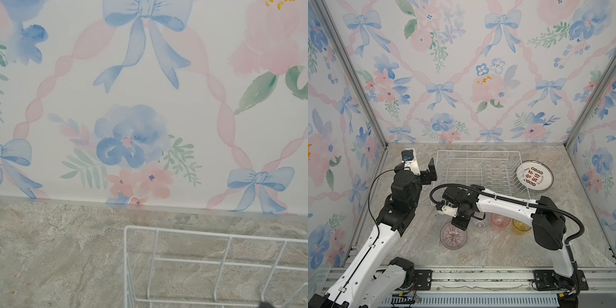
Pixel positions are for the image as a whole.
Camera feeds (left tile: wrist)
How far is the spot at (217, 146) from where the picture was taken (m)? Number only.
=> 0.595
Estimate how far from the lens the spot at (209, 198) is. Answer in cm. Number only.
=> 65.9
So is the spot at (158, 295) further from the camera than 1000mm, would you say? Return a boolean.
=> false
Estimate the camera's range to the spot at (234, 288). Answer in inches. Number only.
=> 19.4
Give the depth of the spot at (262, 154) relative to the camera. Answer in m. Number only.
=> 0.619
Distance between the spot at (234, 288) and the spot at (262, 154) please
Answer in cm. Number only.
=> 26.4
